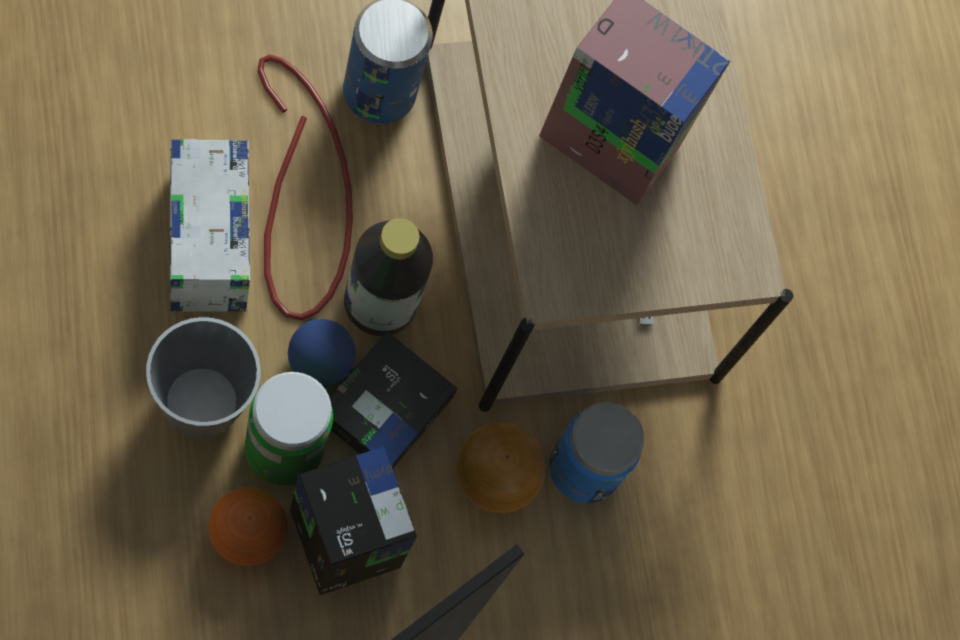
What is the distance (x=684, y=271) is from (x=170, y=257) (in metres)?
0.43

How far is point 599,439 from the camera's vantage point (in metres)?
1.64

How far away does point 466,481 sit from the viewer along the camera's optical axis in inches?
65.66

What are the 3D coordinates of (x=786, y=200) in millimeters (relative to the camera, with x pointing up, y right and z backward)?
(108, 278, -1847)

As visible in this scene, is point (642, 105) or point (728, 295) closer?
point (642, 105)

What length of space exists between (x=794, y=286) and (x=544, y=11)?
1.214ft

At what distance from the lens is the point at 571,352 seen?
5.747 feet

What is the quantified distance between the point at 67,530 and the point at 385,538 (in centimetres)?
27.6

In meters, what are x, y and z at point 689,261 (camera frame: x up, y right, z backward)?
(0.045, 0.162, -1.574)

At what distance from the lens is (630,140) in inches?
59.25

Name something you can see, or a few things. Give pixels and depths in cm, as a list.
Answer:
- box [352,520]: 157.0 cm

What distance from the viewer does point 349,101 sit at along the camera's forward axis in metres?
1.80

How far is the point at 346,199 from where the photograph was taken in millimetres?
1779

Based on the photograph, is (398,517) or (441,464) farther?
(441,464)

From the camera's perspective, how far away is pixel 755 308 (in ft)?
5.93

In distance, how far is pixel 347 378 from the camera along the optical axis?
1.70 meters

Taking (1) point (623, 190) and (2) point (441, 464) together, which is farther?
(2) point (441, 464)

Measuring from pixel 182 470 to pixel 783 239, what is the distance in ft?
1.89
